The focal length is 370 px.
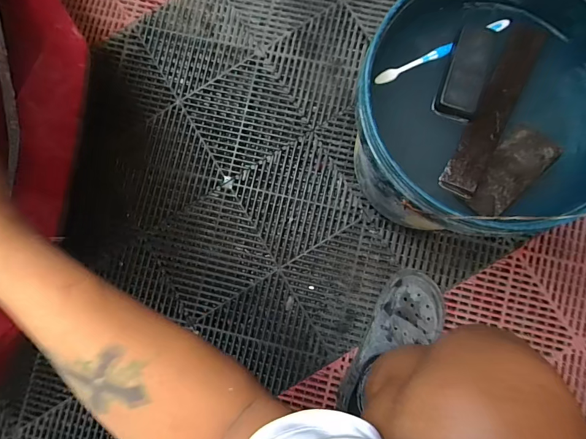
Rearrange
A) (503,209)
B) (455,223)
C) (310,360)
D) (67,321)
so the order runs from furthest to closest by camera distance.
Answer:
(310,360) > (503,209) > (455,223) > (67,321)

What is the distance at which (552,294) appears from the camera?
2.319 feet

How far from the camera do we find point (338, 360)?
696 millimetres

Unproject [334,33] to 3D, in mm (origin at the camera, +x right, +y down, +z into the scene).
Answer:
(87, -391, 775)

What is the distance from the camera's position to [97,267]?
2.425 feet

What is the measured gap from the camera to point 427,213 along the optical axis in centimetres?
41.8

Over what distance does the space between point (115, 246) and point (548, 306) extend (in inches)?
33.36

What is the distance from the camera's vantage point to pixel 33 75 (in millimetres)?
478

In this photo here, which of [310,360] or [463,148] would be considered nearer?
[463,148]

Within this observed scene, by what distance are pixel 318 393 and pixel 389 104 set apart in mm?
525

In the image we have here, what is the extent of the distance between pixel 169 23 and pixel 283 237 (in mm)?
516

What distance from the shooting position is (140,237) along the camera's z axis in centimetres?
74.3

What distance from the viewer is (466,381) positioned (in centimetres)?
24.0

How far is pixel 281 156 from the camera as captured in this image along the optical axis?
74.7 centimetres

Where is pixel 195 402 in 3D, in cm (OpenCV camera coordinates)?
(-7.4, 13.9, 28.0)

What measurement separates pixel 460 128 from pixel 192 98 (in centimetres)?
54.0

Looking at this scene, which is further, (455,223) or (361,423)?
(455,223)

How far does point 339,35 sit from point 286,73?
5.49 inches

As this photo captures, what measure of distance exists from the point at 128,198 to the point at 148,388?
0.559 m

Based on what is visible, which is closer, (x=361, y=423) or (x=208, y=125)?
(x=361, y=423)

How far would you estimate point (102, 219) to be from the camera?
2.450ft

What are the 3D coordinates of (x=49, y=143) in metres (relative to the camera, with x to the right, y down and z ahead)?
(-0.320, -0.100, 0.485)

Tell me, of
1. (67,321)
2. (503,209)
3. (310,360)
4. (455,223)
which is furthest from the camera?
(310,360)
